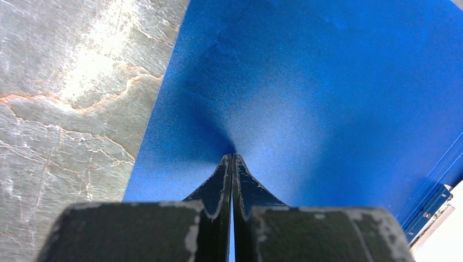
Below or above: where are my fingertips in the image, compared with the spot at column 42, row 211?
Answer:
The fingertips appear above the spot at column 42, row 211 in the image.
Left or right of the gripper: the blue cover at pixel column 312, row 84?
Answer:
My answer: right.
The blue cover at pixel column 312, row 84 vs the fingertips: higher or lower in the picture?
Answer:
In the picture, the blue cover at pixel column 312, row 84 appears higher than the fingertips.
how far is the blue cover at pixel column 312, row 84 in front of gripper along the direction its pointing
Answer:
It's 3 centimeters.
